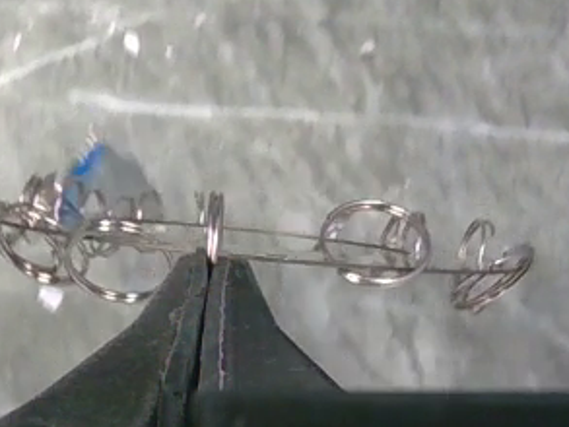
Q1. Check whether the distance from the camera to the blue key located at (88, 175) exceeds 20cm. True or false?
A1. True

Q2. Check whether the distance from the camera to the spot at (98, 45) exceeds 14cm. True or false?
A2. True

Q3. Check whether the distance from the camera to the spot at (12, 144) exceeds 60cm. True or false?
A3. False

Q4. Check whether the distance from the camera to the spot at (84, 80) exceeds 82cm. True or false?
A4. False

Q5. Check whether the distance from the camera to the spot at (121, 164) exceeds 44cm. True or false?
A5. False

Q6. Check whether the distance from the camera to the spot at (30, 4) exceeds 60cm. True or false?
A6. False

